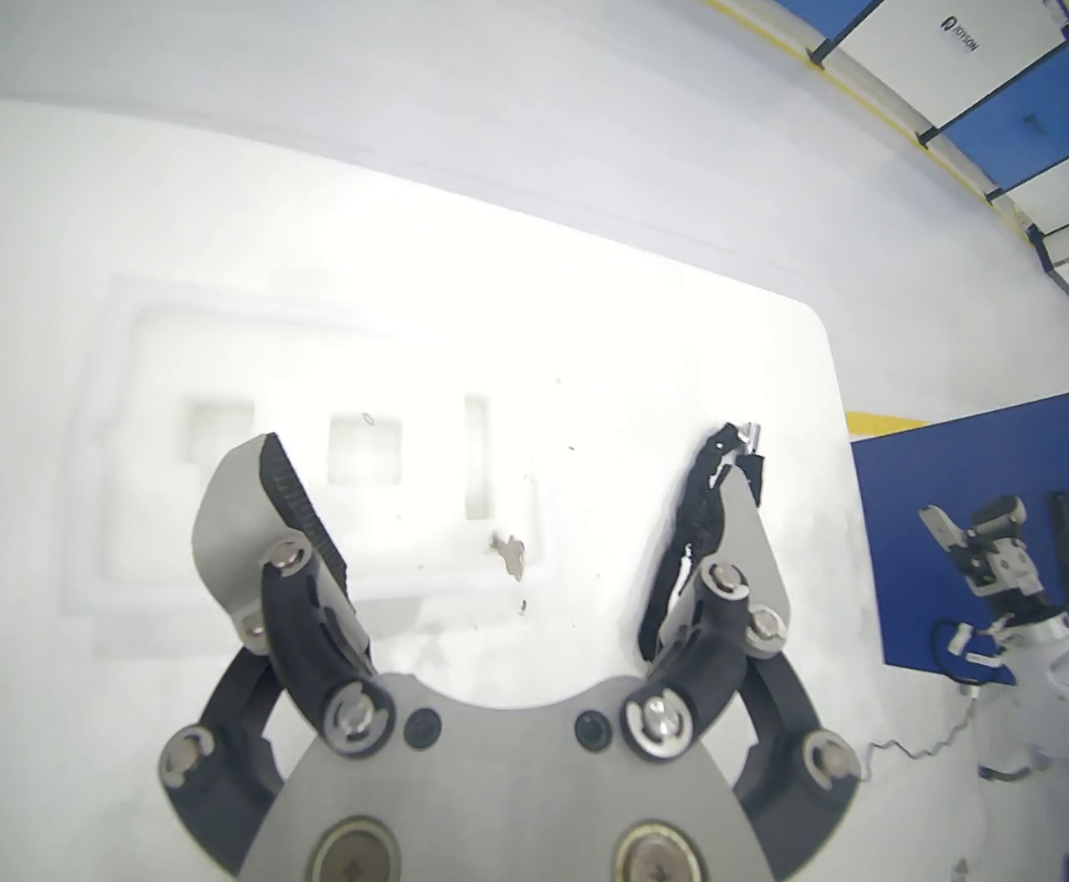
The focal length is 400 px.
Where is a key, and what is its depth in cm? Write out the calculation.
Pixel: (510, 555)
Endpoints: (496, 532), (524, 570)
Size in the image = √((524 - 496)² + (570 - 532)²) = 47 px
Real size ≈ 3.9 cm
Distance = focal length × real size / size in the image = 400 × 3.9 / 47 = 33.2 cm
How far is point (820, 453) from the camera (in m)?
0.52
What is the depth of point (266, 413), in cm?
27.6
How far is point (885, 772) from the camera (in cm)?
47.5
